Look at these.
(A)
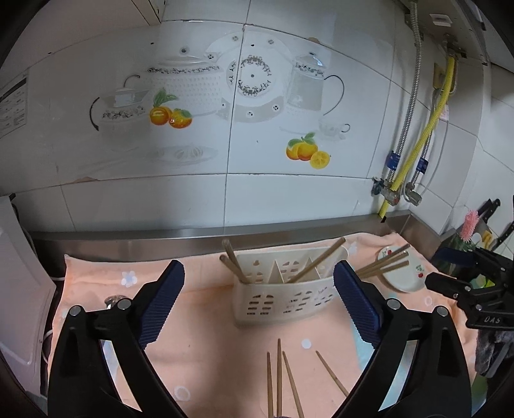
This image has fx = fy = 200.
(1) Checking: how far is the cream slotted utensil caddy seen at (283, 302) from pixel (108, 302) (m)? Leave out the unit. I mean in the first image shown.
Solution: 0.313
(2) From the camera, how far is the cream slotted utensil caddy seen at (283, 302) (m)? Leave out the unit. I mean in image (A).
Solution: 0.278
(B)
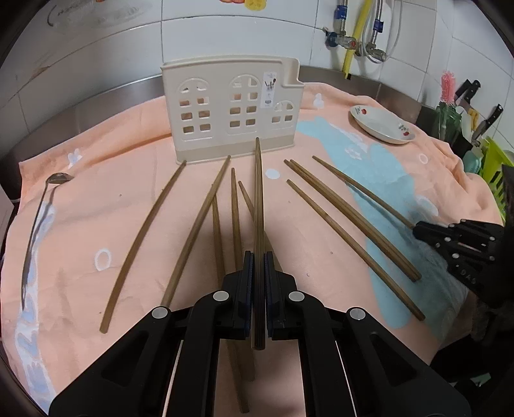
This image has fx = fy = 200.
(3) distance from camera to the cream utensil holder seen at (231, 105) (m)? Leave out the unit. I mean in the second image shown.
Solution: 0.222
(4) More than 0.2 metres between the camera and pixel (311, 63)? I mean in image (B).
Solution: Yes.
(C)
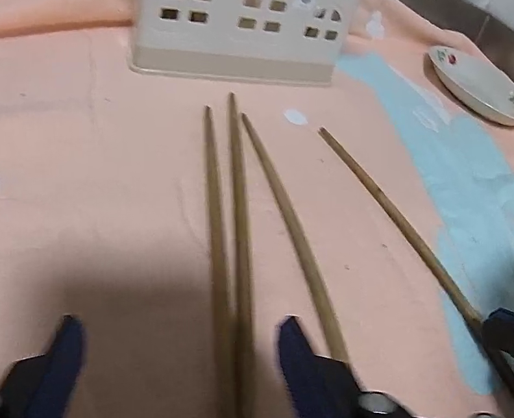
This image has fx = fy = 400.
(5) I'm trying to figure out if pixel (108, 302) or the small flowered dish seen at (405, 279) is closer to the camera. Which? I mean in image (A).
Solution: pixel (108, 302)
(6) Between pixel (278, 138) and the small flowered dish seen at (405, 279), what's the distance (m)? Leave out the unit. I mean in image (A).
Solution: 0.515
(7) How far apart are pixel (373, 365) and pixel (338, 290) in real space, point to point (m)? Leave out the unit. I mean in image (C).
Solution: 0.044
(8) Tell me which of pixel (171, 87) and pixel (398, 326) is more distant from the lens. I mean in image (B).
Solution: pixel (171, 87)
